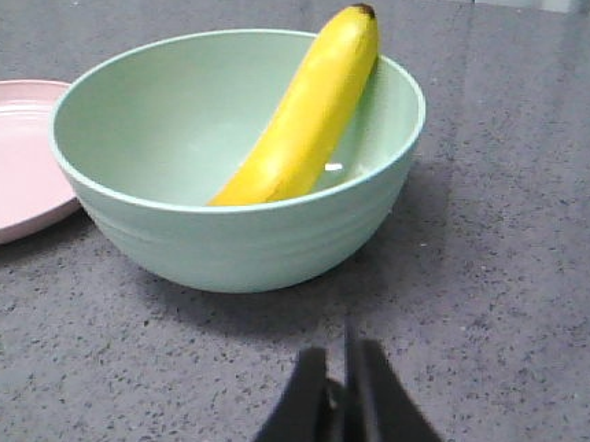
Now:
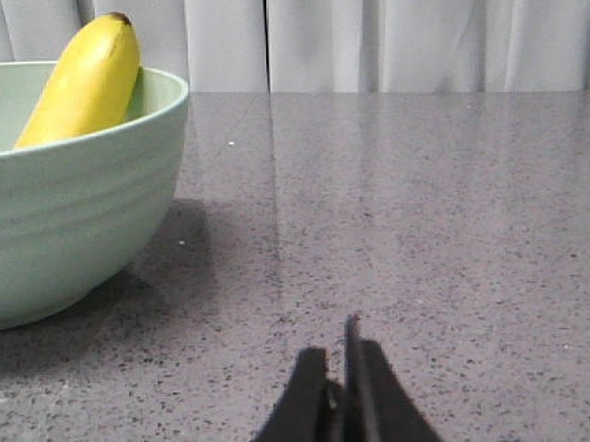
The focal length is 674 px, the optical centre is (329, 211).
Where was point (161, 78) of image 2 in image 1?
[395, 73]
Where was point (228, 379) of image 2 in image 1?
[430, 380]
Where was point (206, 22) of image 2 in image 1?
out of view
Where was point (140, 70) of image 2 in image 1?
[377, 59]
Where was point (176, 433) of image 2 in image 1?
hidden
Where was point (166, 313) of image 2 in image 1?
[378, 295]
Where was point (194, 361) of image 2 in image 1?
[402, 354]
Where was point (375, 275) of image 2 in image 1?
[565, 284]
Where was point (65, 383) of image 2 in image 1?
hidden
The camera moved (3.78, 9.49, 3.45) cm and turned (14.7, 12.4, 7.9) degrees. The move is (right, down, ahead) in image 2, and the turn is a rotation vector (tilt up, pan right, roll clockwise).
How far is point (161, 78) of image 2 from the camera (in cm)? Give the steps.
In image 1: (395, 73)
Lens distortion: small
Without the rotation = (395, 73) rotated by (-14.7, -12.4, -7.9) degrees = (241, 250)
Shift in y = 250 - 78 = 172 px
Pixels from centre = 250 - 211 = 39 px
Depth = (focal length · move down - pixels from centre · move ahead) / shift = (674 · 9.49 - 39 · 3.45) / 172 = (6396.26 - 134.55) / 172 = 6261.71 / 172 = 36.4 cm
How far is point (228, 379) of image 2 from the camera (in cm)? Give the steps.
In image 1: (430, 380)
Lens distortion: small
Without the rotation = (430, 380) rotated by (-14.7, -12.4, -7.9) degrees = (323, 570)
Shift in y = 570 - 379 = 191 px
Pixels from centre = 570 - 211 = 359 px
Depth = (focal length · move down - pixels from centre · move ahead) / shift = (674 · 9.49 - 359 · 3.45) / 191 = (6396.26 - 1238.55) / 191 = 5157.71 / 191 = 27.0 cm
